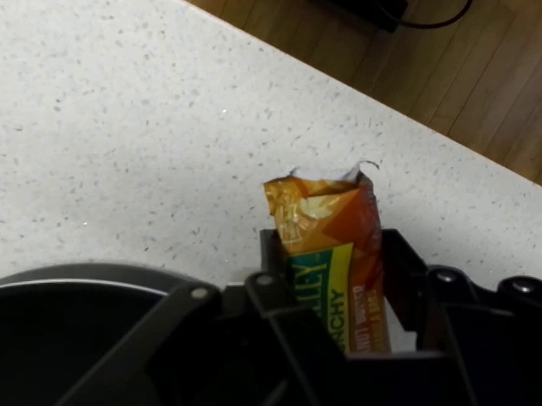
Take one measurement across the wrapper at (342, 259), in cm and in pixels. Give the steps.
Actual span ≈ 3.3 cm
Endpoints: (294, 272), (380, 250)
Apparent span = sqrt((380 - 294)^2 + (272 - 250)^2) = 89 px
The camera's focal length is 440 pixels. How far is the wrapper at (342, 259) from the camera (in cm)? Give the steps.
Depth = focal length * actual span / apparent span = 440 * 3.3 / 89 = 16.3 cm
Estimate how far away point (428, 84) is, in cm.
110.7
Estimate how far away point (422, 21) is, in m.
1.064
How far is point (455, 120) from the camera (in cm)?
113.5
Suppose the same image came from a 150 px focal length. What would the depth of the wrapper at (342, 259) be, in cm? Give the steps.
Depth = focal length * actual span / apparent span = 150 * 3.3 / 89 = 5.6 cm
